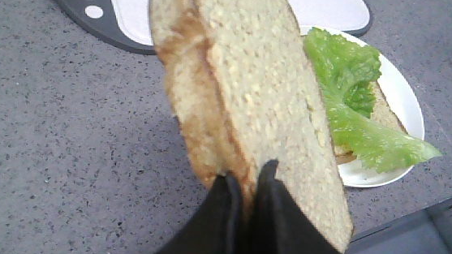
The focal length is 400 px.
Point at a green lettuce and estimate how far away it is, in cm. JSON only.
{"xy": [346, 66], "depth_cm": 37.5}
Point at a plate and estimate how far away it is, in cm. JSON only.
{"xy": [401, 97], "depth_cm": 41.8}
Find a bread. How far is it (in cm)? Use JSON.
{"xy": [242, 88], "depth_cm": 12.5}
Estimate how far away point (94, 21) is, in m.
0.357
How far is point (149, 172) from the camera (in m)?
0.306
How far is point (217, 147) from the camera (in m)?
0.117
